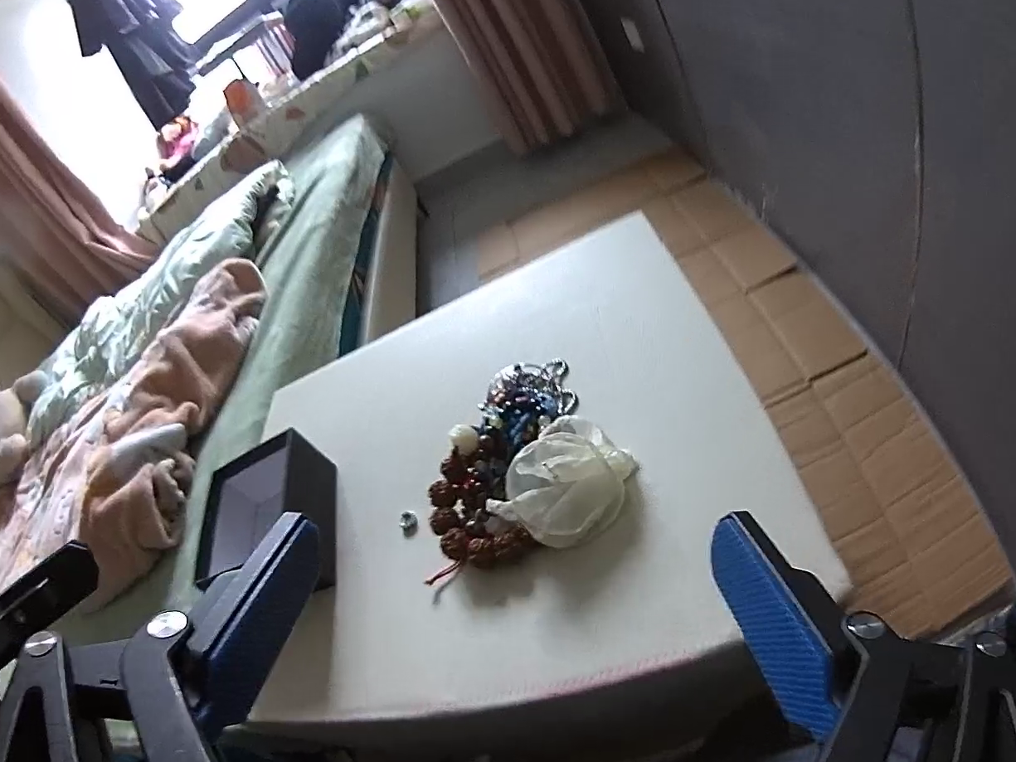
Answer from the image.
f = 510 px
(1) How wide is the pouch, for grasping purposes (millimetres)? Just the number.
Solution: 66
